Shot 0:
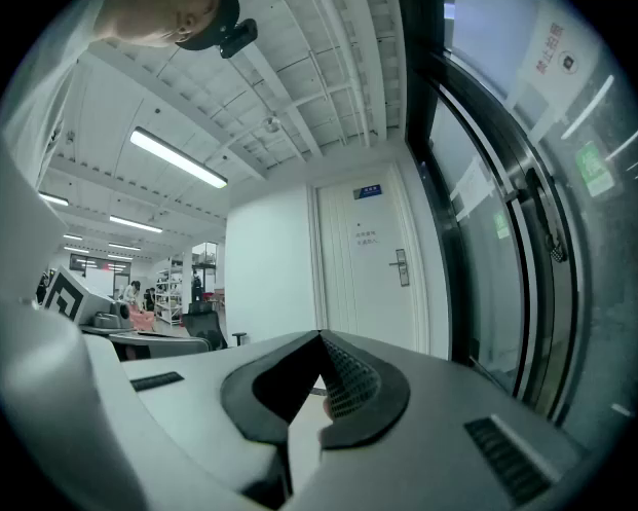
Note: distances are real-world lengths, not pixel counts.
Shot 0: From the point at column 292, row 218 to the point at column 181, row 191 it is 2.36 m.
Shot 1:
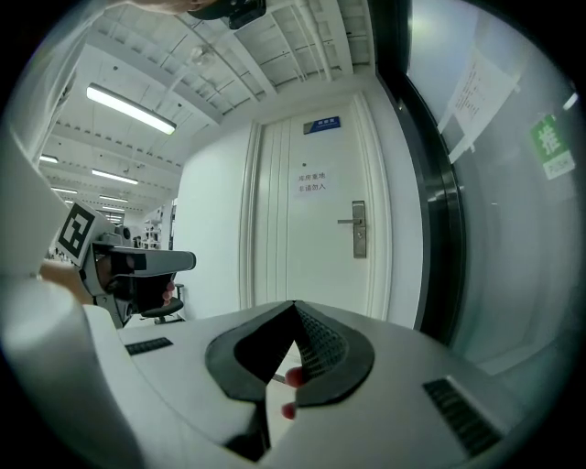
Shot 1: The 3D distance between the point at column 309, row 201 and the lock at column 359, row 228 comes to 0.36 m.
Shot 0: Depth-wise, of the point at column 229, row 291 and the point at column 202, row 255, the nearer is the point at column 229, row 291.
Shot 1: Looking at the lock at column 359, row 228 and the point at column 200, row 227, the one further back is the point at column 200, row 227.
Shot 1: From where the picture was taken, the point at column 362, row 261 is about 0.74 m away.
